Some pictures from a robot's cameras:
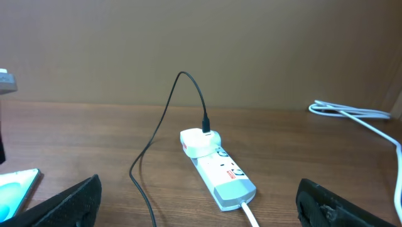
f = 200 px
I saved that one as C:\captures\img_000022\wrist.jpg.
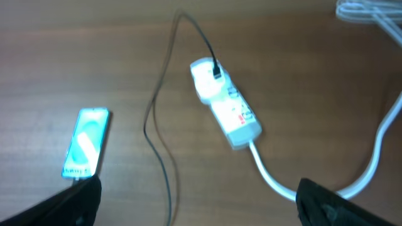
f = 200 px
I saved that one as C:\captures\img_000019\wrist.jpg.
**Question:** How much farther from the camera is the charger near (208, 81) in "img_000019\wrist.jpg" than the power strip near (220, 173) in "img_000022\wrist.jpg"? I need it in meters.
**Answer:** 0.060 metres

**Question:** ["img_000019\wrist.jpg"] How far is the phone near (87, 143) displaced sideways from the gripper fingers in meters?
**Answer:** 0.228 metres left

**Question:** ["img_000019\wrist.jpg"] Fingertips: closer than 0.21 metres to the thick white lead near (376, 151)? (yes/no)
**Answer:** No

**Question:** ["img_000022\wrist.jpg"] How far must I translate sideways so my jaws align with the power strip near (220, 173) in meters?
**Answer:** 0.034 metres right

